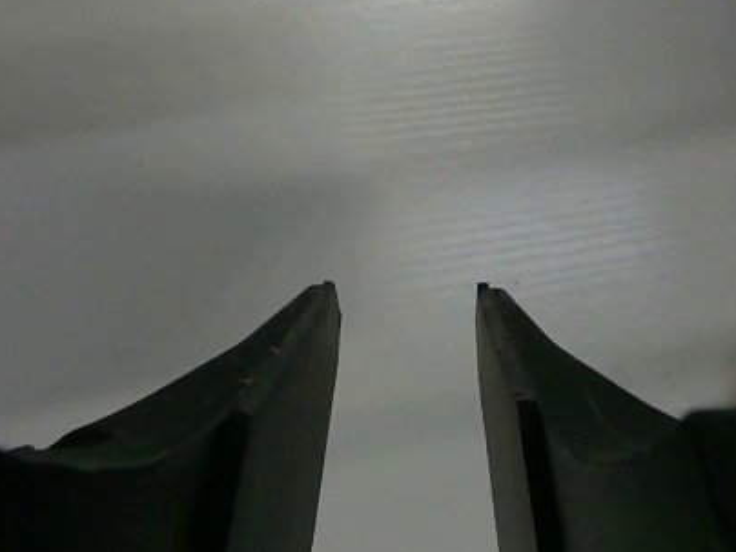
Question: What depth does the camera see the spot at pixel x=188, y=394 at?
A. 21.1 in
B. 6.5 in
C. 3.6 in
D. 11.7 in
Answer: C. 3.6 in

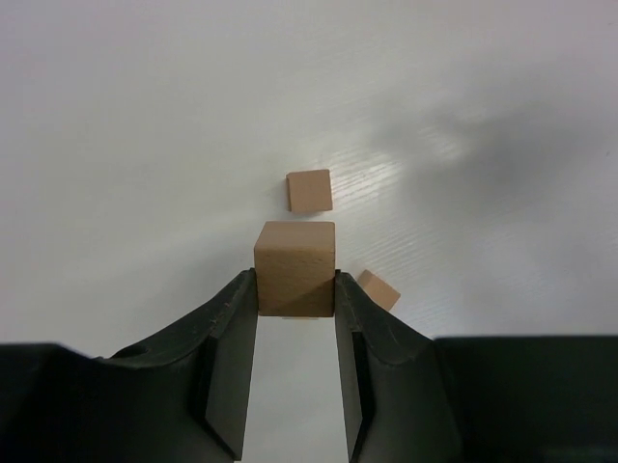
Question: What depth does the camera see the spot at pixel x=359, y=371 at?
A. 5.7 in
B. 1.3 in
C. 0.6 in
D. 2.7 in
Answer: D. 2.7 in

